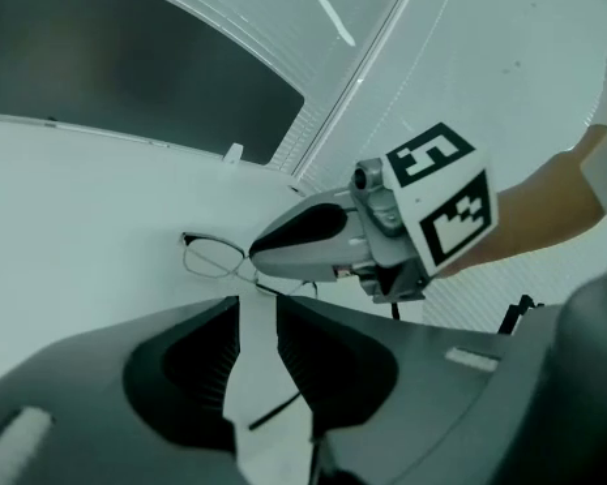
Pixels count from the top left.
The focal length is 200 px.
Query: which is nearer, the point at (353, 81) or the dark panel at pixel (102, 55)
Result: The dark panel at pixel (102, 55) is nearer.
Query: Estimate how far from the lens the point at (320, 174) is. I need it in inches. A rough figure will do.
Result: The camera is 30 inches from the point at (320, 174).
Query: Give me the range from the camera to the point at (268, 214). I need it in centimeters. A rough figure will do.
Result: That's 38 centimeters.
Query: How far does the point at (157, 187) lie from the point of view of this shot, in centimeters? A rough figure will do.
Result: 22 centimeters.
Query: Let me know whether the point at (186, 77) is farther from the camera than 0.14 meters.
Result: Yes.
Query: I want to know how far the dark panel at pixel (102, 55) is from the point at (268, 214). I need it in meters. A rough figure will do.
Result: 0.40 meters or so.
